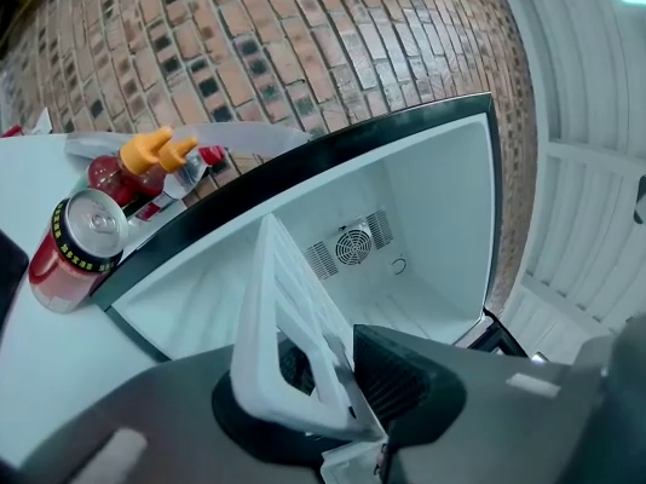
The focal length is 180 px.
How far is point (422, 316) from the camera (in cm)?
36.4
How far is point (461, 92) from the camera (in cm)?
44.7
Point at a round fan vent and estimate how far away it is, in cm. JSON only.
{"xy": [355, 245], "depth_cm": 37.9}
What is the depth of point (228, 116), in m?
0.332
